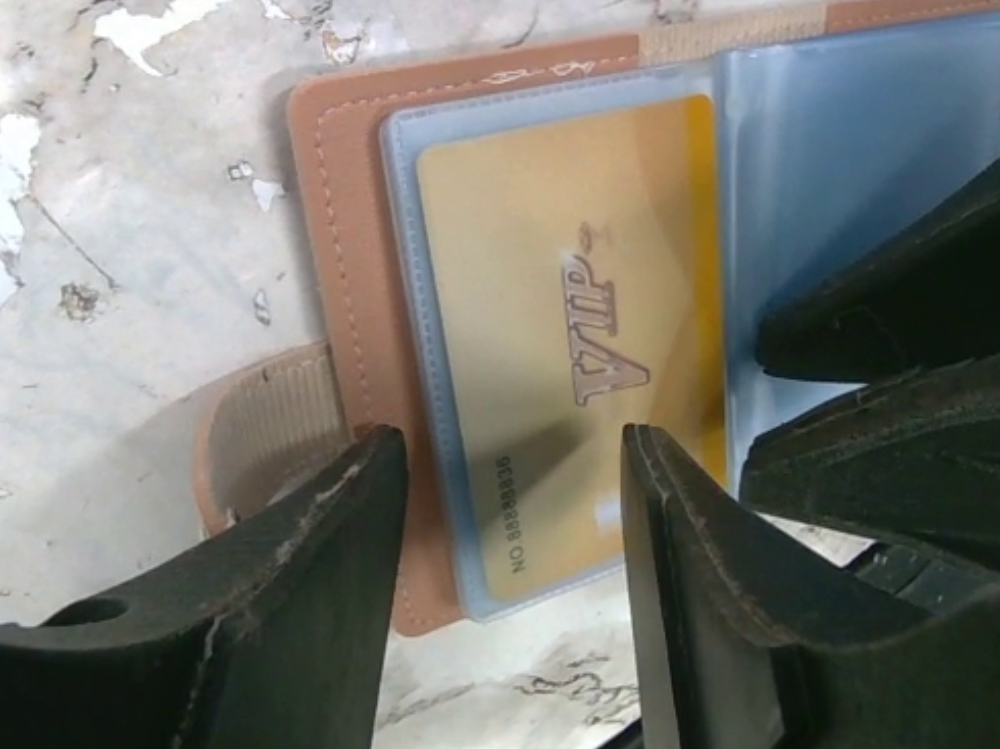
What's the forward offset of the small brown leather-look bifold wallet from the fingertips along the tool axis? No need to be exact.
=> About 1 inch.
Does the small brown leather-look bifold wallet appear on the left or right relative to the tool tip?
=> Left.
